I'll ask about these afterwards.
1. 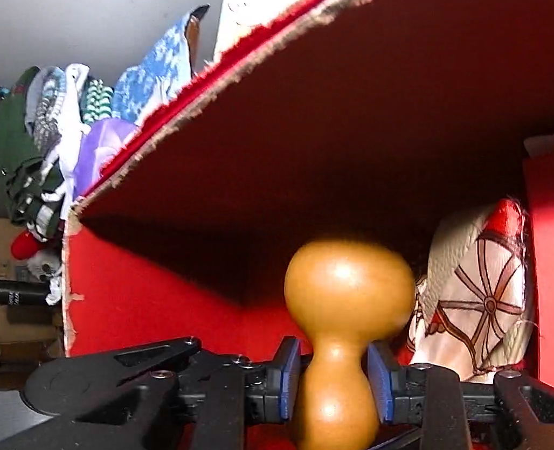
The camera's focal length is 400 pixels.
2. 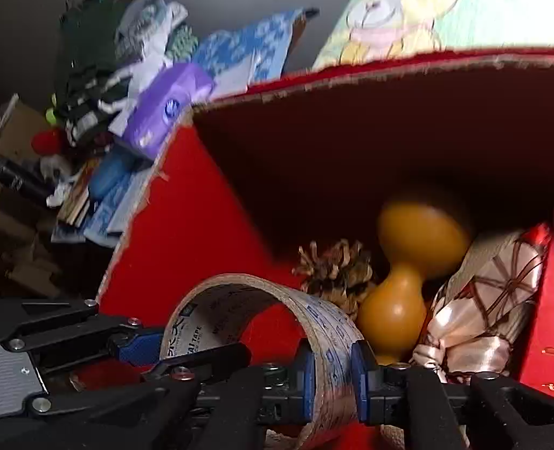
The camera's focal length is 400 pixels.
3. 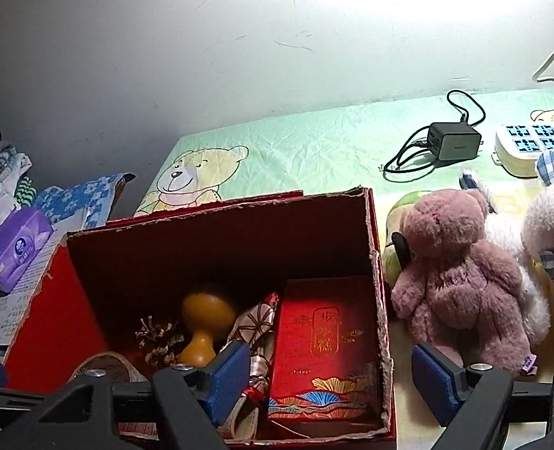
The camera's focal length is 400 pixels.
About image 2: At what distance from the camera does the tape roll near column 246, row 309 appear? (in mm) 176
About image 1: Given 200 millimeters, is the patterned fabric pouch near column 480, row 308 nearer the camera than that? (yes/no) yes
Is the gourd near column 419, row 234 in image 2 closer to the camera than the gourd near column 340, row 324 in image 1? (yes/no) no
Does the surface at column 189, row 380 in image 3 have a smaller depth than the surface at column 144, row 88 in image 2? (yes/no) yes
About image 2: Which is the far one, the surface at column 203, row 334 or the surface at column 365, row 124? surface at column 365, row 124
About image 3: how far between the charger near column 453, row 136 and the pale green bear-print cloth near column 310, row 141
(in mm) 231
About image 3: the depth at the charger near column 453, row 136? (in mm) 476
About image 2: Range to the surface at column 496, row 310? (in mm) 161
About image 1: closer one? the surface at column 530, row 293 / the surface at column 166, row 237 surface at column 530, row 293
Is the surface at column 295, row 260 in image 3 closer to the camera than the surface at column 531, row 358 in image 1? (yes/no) no
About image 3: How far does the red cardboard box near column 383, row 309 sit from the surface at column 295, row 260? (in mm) 143
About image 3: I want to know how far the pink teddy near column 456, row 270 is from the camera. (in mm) 270
